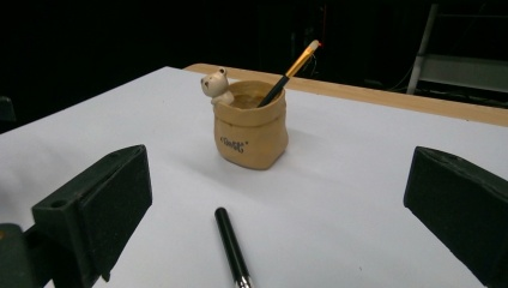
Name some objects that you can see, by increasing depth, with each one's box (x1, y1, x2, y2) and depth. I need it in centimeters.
1. black pen: [214, 208, 253, 288], 18.1 cm
2. black pen: [258, 40, 320, 108], 25.9 cm
3. brown pen holder: [213, 80, 289, 169], 26.1 cm

